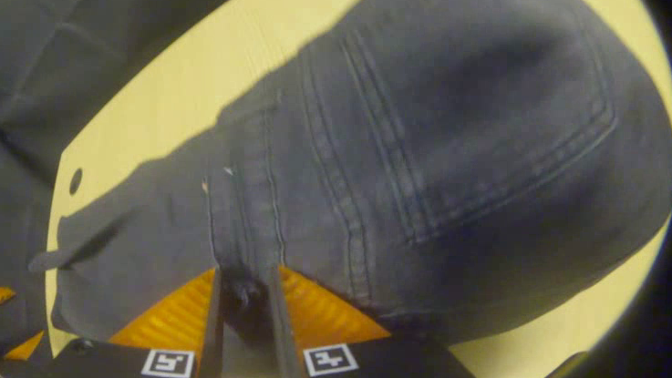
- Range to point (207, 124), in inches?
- 9.7 in or so.
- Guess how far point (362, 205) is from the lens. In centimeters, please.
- 12.3 cm from the camera.
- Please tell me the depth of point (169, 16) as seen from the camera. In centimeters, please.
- The depth is 40.2 cm.
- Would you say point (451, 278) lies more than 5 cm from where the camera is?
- Yes
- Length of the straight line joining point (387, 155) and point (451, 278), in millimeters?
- approx 61 mm
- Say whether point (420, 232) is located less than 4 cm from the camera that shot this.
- No
